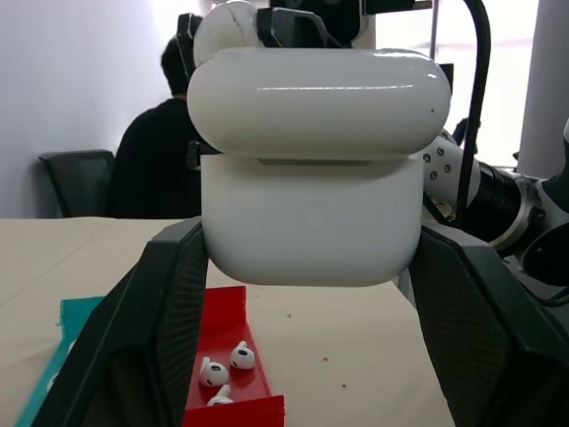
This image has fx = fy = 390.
1. Tell me the distance from the viewpoint to point column 164, row 319. Answer in a sentence.
Relative to the camera, point column 164, row 319 sits at a depth of 63 mm.
2. Tell me the distance from the viewpoint to point column 282, row 108. Answer in a sentence.
Relative to the camera, point column 282, row 108 sits at a depth of 71 mm.
3. Tell me the distance from the viewpoint to point column 55, row 273. Answer in a sentence.
Relative to the camera, point column 55, row 273 sits at a depth of 463 mm.
4. Tell me the distance from the viewpoint to point column 512, row 295. Answer in a sentence.
Relative to the camera, point column 512, row 295 sits at a depth of 63 mm.
5. Tell me the distance from the viewpoint to point column 196, row 391. Answer in a sentence.
Relative to the camera, point column 196, row 391 sits at a depth of 247 mm.
6. Tell me the distance from the viewpoint to point column 308, row 281. Answer in a sentence.
Relative to the camera, point column 308, row 281 sits at a depth of 89 mm.
7. From where this photo was taken, how far away is point column 515, row 263? Answer in a sentence.
The camera depth at point column 515, row 263 is 303 mm.
